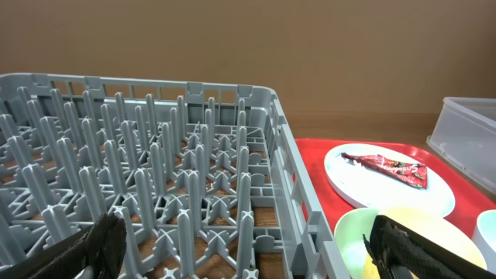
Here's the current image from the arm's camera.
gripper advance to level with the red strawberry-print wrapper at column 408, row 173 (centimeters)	27.5
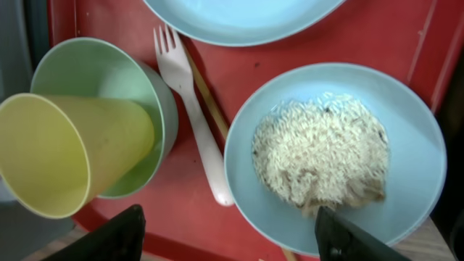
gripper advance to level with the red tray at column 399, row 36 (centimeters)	9.2
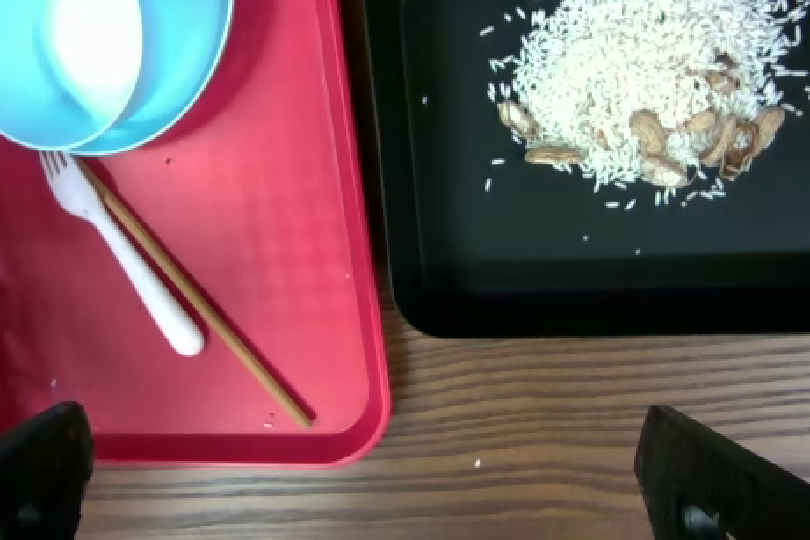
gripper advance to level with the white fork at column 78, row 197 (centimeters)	24.1
